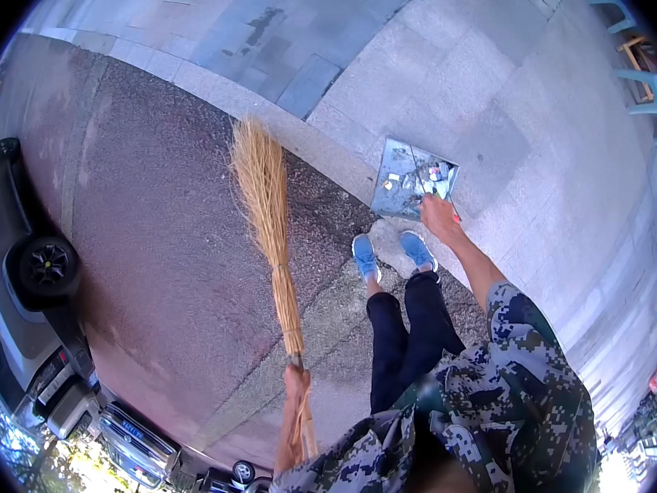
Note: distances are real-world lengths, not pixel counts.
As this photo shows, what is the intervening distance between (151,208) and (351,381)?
168.9cm

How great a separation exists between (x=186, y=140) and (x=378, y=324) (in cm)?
121.9

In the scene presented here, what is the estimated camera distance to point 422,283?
0.82 metres

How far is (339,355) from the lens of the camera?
1.43m

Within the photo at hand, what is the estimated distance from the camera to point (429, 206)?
0.53 meters

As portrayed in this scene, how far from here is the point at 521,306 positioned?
270 millimetres

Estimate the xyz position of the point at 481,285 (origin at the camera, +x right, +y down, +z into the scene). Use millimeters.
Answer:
(267, 65, 375)

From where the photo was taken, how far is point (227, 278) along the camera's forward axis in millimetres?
1336

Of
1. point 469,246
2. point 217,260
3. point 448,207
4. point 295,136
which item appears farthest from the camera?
point 217,260

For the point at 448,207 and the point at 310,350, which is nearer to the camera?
the point at 448,207

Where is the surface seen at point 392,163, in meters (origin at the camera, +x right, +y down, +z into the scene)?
(0.274, -0.358, 1.014)

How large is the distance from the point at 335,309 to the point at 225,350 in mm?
886

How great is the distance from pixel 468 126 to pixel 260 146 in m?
0.87

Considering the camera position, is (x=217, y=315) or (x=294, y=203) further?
(x=217, y=315)

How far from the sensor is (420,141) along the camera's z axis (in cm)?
95.4

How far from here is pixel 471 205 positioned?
1.03 m

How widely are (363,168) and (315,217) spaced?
314mm

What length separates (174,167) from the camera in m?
1.11

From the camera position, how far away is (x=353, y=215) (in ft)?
3.72

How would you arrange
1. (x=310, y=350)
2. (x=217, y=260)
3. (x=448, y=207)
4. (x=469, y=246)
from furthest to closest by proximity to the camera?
1. (x=310, y=350)
2. (x=217, y=260)
3. (x=448, y=207)
4. (x=469, y=246)

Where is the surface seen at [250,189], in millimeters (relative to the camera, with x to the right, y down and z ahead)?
(-261, -193, 803)

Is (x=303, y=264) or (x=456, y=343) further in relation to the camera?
(x=303, y=264)

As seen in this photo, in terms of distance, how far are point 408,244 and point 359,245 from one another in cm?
23.3
